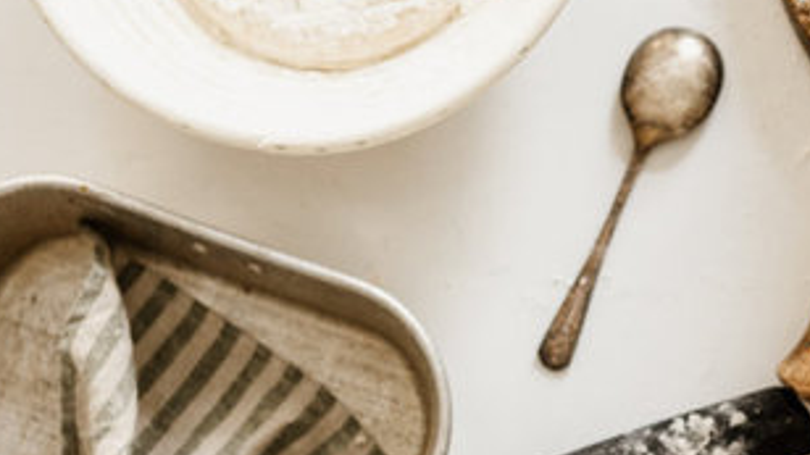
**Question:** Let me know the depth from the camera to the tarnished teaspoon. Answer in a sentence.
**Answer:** The tarnished teaspoon has a depth from the camera of 100.3cm.

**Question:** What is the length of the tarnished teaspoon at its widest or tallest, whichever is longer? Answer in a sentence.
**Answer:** The real-world length of the tarnished teaspoon comes to approximately 13.8cm.

